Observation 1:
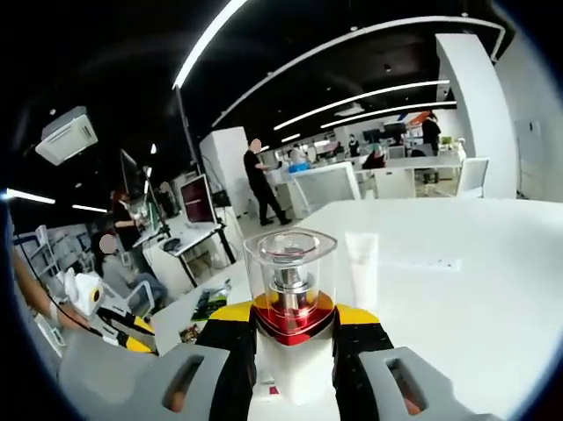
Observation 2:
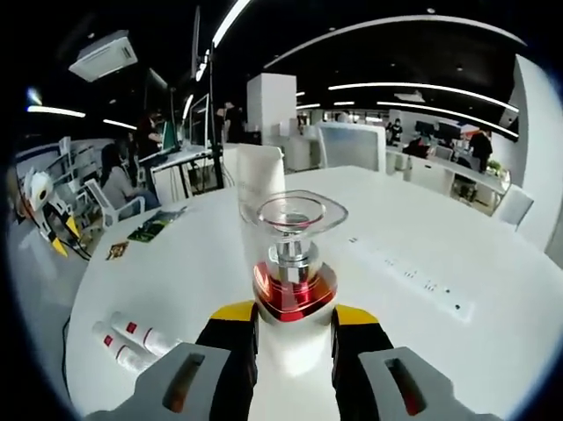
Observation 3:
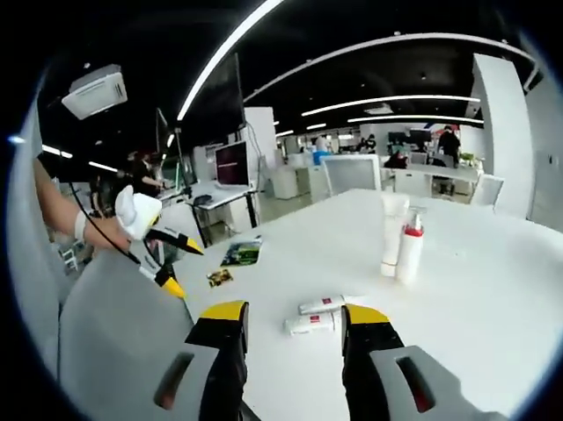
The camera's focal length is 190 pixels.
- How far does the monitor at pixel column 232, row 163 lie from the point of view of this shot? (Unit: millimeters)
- Estimated at 906mm.
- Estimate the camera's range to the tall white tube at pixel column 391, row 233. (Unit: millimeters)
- I'd estimate 332mm.
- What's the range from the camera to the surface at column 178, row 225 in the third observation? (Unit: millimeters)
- I'd say 1618mm.
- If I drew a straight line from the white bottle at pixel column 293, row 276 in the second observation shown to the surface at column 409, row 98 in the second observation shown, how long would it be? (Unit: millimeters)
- It's about 5728mm.
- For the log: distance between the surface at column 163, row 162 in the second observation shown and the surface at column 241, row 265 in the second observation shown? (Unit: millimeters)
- Around 626mm.
